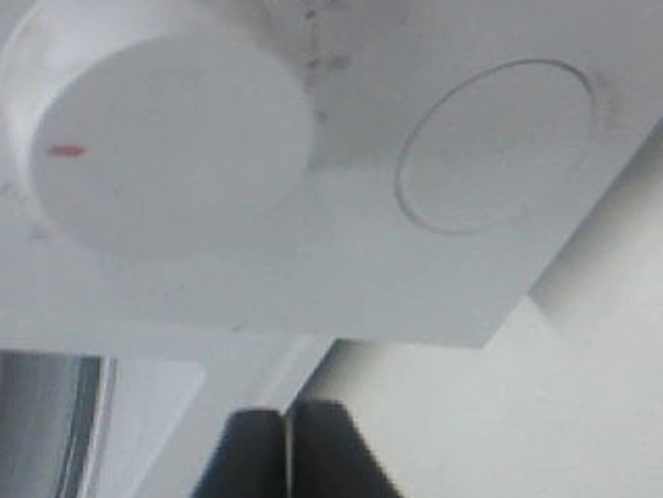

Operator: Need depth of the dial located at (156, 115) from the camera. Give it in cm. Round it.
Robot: 12 centimetres.
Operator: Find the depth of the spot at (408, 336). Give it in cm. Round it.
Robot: 19 centimetres.
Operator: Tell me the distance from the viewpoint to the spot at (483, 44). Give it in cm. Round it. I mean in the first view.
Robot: 15 centimetres.
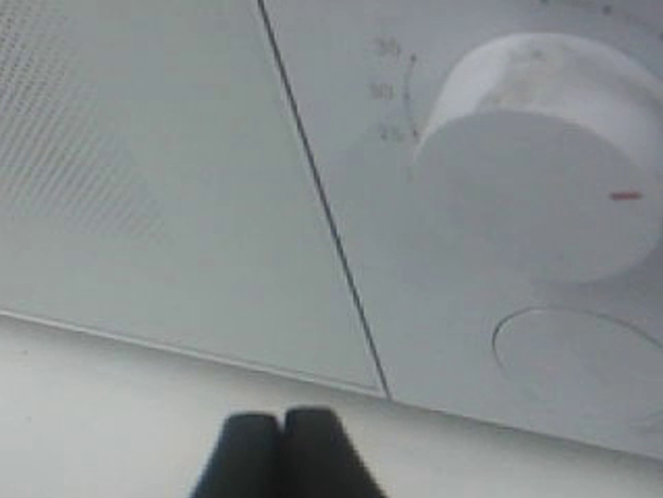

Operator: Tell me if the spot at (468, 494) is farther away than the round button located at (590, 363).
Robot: Yes.
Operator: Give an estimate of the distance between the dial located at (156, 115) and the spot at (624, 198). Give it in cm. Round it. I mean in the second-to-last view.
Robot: 12 centimetres.
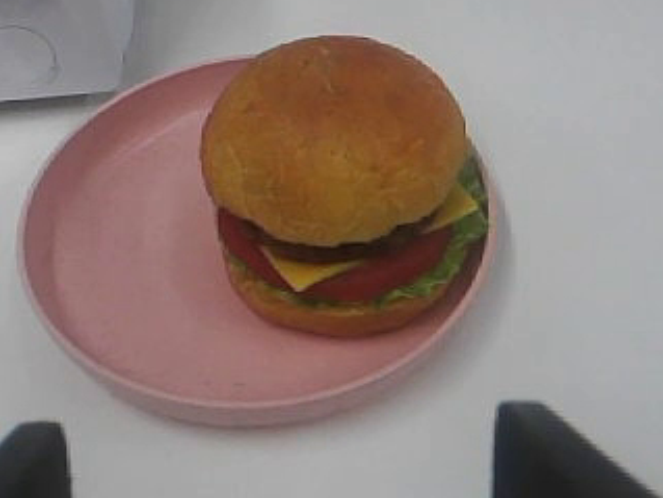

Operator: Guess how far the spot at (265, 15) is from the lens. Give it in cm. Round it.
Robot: 59 centimetres.
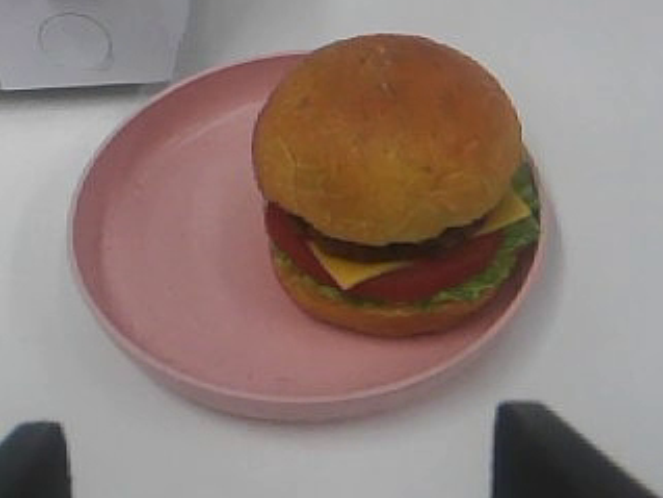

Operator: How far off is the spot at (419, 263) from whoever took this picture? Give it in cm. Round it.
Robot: 40 centimetres.
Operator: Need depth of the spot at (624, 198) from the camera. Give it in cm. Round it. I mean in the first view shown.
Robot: 21 centimetres.
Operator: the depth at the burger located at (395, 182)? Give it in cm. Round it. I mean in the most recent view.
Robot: 37 centimetres.
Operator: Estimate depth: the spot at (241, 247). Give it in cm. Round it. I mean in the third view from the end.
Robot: 22 centimetres.
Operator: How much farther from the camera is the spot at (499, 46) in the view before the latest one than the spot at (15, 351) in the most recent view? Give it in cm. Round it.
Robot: 13 centimetres.
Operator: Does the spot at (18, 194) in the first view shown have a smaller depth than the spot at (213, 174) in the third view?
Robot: Yes.
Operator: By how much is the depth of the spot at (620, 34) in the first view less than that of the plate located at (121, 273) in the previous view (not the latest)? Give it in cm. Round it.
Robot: 29 centimetres.
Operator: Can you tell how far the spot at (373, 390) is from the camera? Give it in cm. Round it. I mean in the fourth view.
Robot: 38 centimetres.
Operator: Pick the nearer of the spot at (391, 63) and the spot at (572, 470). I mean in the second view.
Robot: The spot at (391, 63).
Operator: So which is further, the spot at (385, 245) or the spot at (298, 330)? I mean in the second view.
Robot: The spot at (298, 330).
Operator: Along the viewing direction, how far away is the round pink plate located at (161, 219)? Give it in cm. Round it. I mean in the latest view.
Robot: 48 centimetres.
